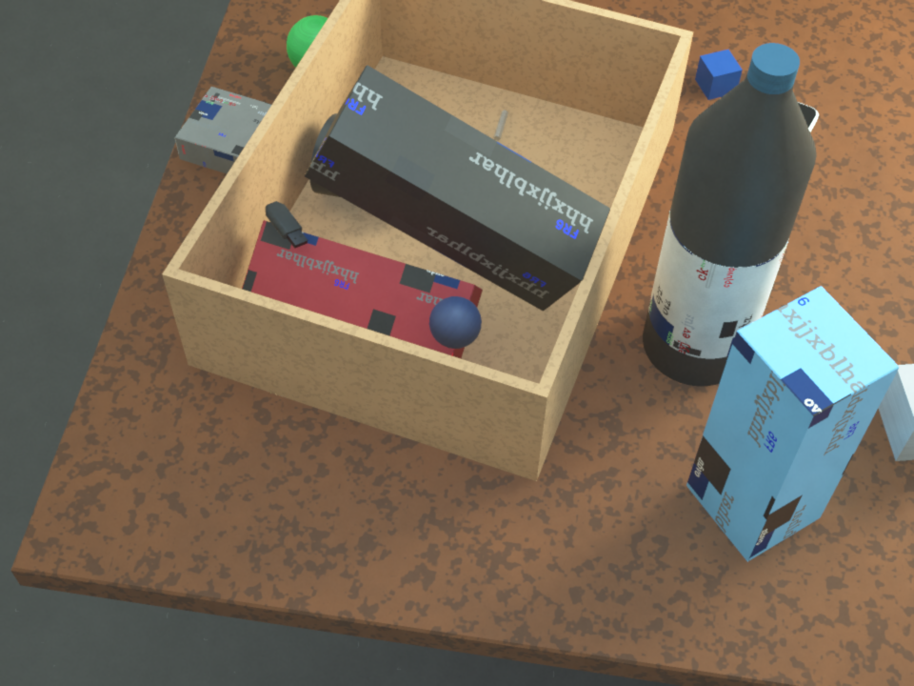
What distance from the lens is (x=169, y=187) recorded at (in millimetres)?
1154

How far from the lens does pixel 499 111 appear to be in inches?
47.59

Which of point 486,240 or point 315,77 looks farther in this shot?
point 315,77

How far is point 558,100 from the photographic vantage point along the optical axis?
121.2 centimetres

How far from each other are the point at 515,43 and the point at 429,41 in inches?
3.48

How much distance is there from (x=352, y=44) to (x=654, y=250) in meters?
0.330

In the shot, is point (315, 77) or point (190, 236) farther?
point (315, 77)

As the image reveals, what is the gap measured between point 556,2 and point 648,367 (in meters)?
0.335

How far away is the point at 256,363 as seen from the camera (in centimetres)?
100.0

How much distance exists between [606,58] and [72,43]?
128.8 cm

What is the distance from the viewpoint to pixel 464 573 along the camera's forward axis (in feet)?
3.088

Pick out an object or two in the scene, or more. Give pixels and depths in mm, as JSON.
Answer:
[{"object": "ball", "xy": [455, 322], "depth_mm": 950}, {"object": "plug", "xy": [286, 224], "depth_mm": 1008}]

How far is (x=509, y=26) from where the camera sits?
1161 mm

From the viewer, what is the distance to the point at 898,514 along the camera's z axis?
3.192 ft

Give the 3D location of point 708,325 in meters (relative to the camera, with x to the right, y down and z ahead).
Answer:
(0.191, -0.013, 0.969)

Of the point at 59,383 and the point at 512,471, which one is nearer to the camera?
the point at 512,471

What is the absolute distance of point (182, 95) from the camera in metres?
2.078

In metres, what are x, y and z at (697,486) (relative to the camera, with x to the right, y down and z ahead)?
(0.182, 0.108, 0.967)
